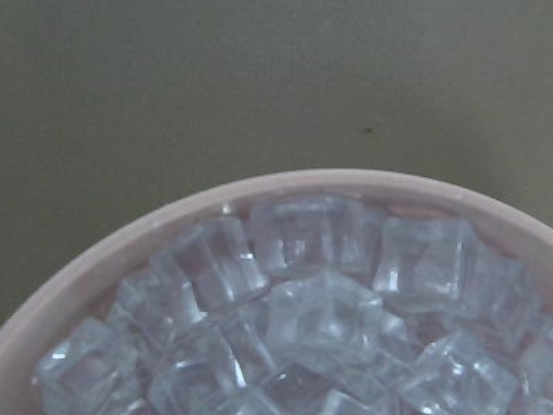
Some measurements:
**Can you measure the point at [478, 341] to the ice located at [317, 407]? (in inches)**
1.8 inches

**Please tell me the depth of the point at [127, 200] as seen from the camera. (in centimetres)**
25.0 centimetres

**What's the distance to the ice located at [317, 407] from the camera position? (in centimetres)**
17.1 centimetres

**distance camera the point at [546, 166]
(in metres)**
0.264 metres

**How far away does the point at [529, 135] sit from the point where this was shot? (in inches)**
10.3 inches

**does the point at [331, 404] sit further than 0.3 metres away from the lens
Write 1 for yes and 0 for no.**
0

